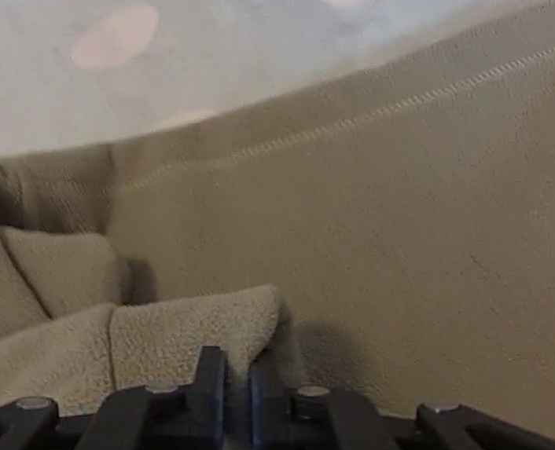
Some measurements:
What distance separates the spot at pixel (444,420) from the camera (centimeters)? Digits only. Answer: 8.6
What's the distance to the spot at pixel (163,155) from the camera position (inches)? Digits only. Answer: 11.4
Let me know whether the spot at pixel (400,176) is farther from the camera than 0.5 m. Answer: no
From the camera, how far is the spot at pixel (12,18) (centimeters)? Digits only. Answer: 48.1
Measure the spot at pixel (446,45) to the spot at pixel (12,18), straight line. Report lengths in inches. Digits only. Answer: 15.7
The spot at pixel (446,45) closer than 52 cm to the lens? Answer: yes
